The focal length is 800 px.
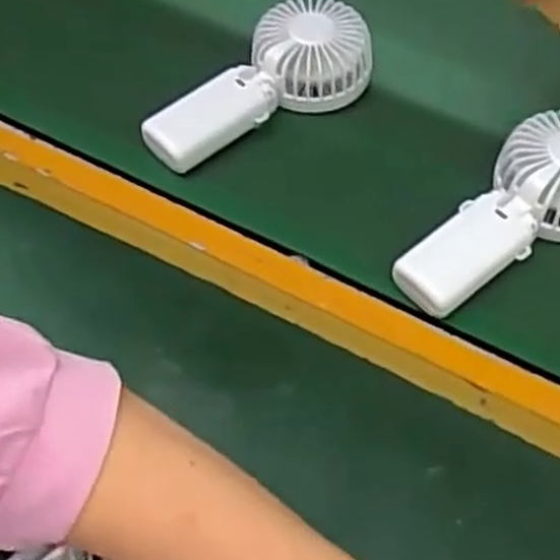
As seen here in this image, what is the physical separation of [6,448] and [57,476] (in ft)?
0.076

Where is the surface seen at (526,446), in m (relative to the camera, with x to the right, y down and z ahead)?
(0.136, 0.092, 0.437)

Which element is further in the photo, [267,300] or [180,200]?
[180,200]

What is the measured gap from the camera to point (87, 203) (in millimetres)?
531

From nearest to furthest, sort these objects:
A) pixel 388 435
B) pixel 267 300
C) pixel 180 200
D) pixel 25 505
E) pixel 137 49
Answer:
1. pixel 25 505
2. pixel 388 435
3. pixel 267 300
4. pixel 180 200
5. pixel 137 49

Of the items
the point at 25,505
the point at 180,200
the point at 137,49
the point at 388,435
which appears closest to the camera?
the point at 25,505

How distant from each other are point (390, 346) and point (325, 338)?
3.9cm

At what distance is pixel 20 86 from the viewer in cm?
74.6

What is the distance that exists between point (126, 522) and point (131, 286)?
20.9 centimetres

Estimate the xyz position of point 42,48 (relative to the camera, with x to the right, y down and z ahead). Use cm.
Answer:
(-21.2, -20.7, 73.1)

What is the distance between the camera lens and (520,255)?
1.645 feet

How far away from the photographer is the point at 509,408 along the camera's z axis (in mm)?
448

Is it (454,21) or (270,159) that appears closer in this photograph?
(270,159)

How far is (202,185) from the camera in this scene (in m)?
0.550

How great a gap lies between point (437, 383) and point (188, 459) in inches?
7.18

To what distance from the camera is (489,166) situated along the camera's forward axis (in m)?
0.539

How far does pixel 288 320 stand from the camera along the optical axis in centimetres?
48.2

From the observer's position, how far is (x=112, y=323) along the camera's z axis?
48.6 cm

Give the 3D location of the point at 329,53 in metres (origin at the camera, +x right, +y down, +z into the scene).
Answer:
(0.036, -0.163, 0.578)

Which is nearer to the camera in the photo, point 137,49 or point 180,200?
point 180,200

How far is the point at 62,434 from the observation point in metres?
0.313

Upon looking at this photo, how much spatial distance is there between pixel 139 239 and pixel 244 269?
7.1 centimetres

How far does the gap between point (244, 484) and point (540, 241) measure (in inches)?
11.10
